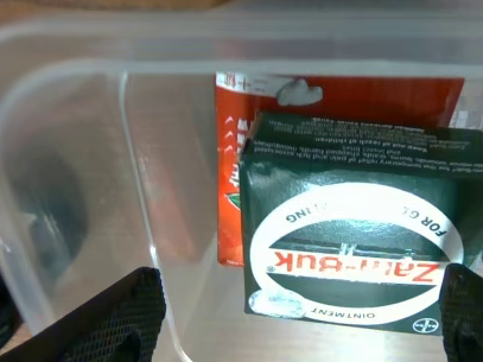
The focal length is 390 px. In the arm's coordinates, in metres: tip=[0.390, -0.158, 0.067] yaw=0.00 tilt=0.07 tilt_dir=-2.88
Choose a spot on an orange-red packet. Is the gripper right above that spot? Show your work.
Orange-red packet: pixel (411, 101)
Going straight down, the gripper lands at: (290, 249)
Offset right in the picture ≈ 0.033 m
Offset up in the picture ≈ 0.034 m
Picture right, in the arm's axes = (cos(yaw), sin(yaw)) = (cos(0.00), sin(0.00)) = (1.000, 0.000)
Picture up, in the arm's axes = (-sin(yaw), cos(yaw)) = (0.000, 1.000)
Move = offset right × picture right + offset up × picture up = 0.033 × (1.000, 0.000) + 0.034 × (0.000, 1.000) = (0.033, 0.034) m
Goal = tip + move = (0.390, -0.158) + (0.033, 0.034) = (0.423, -0.124) m
Distance to move = √(0.033² + 0.034²) = 0.047 m
Lined up (within 0.02 m)? 0.047 ≥ 0.02, so no
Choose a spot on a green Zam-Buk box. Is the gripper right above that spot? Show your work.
Green Zam-Buk box: pixel (374, 197)
Going straight down, the gripper lands at: (290, 249)
Offset right in the picture ≈ 0.021 m
Offset up in the picture ≈ 0.018 m
Picture right, in the arm's axes = (cos(yaw), sin(yaw)) = (cos(0.00), sin(0.00)) = (1.000, 0.000)
Picture up, in the arm's axes = (-sin(yaw), cos(yaw)) = (0.000, 1.000)
Move = offset right × picture right + offset up × picture up = 0.021 × (1.000, 0.000) + 0.018 × (0.000, 1.000) = (0.021, 0.018) m
Goal = tip + move = (0.390, -0.158) + (0.021, 0.018) = (0.411, -0.140) m
Distance to move = √(0.021² + 0.018²) = 0.028 m
Lined up (within 0.02 m)? 0.028 ≥ 0.02, so no
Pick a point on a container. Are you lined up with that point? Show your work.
Container: pixel (81, 89)
Going straight down, the gripper lands at: (290, 249)
Offset right in the picture ≈ -0.090 m
Offset up in the picture ≈ 0.023 m
Picture right, in the arm's axes = (cos(yaw), sin(yaw)) = (cos(0.00), sin(0.00)) = (1.000, 0.000)
Picture up, in the arm's axes = (-sin(yaw), cos(yaw)) = (0.000, 1.000)
Move = offset right × picture right + offset up × picture up = -0.090 × (1.000, 0.000) + 0.023 × (0.000, 1.000) = (-0.090, 0.023) m
Goal = tip + move = (0.390, -0.158) + (-0.090, 0.023) = (0.300, -0.135) m
Distance to move = √((-0.090)² + 0.023²) = 0.093 m
Lined up (within 0.02 m)? 0.093 ≥ 0.02, so no
